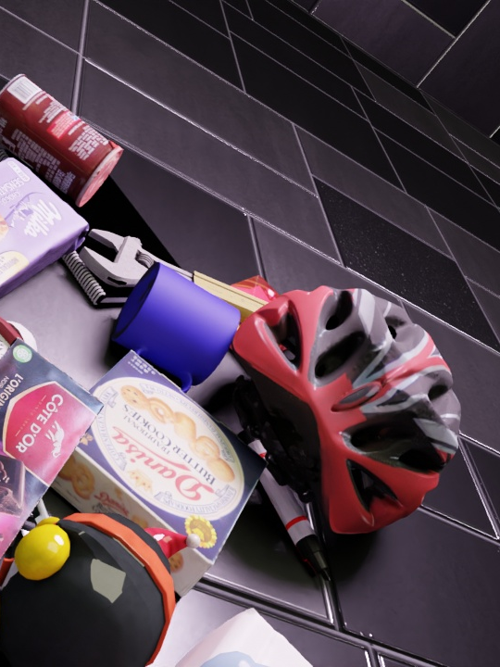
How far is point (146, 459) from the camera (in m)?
0.609
